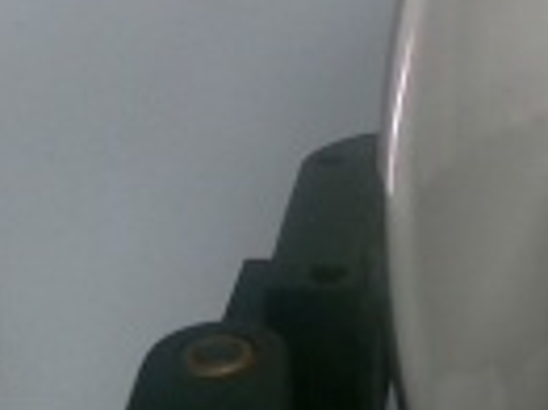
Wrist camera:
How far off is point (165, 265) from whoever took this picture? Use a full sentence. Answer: The estimated depth of point (165, 265) from the camera is 168 millimeters.
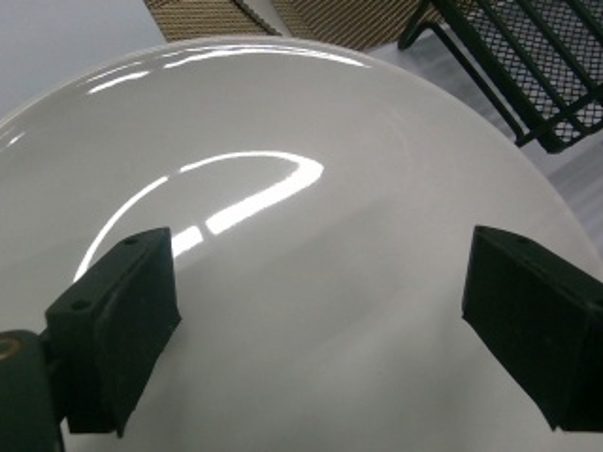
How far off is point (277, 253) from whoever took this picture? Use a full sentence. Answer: The estimated depth of point (277, 253) from the camera is 133 millimeters.
